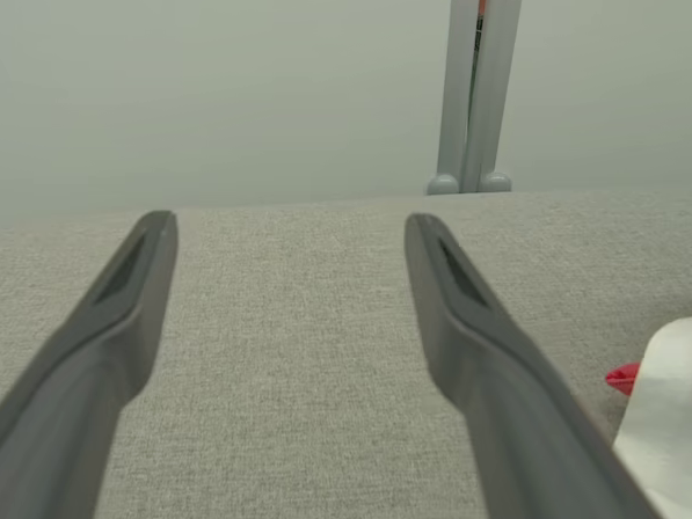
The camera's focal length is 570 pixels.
<question>Estimate the camera's range to the surface at (x=463, y=182).</question>
<answer>29.6 in from the camera.</answer>
<question>Tell me the distance from the camera to the surface at (x=78, y=517).</question>
<answer>About 2.6 in.</answer>
<question>Along the viewing direction, how far away is the surface at (x=115, y=342)?</question>
<answer>Maybe 3.0 in.</answer>
<question>Identify the one closer to the camera: the surface at (x=527, y=472) or the surface at (x=523, y=2).</question>
<answer>Going with the surface at (x=527, y=472).</answer>
